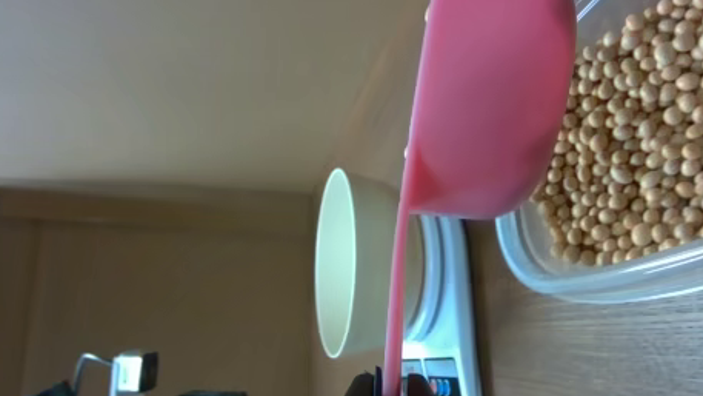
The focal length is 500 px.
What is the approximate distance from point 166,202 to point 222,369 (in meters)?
0.405

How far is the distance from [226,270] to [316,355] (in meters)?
0.294

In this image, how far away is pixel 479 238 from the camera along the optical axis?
39.6 centimetres

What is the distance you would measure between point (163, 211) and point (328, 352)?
0.866 meters

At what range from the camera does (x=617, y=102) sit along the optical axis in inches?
7.20

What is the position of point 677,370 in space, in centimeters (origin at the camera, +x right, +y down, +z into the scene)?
(14.4, 7.6, 20.6)

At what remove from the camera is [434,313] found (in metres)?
0.402

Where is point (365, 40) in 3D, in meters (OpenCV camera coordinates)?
(0.021, -0.217, 0.699)

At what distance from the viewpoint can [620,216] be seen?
0.177 m

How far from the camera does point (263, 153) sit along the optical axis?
3.458ft

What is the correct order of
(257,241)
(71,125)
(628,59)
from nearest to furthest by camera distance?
1. (628,59)
2. (71,125)
3. (257,241)

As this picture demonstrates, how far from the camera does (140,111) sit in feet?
2.915

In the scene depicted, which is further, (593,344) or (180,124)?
(180,124)

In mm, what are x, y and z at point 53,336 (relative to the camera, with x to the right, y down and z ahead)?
(-634, 296, 1103)

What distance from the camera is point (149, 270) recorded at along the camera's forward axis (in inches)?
45.96

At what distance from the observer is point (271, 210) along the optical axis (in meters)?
1.252

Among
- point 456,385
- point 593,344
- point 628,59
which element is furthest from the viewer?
point 456,385

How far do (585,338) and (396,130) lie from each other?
40.4 cm

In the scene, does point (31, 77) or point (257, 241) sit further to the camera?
point (257, 241)

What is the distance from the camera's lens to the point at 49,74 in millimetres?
775

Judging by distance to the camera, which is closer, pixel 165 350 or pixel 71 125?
pixel 71 125

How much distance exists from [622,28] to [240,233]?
110.8 cm

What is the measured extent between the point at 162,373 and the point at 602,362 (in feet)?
3.505
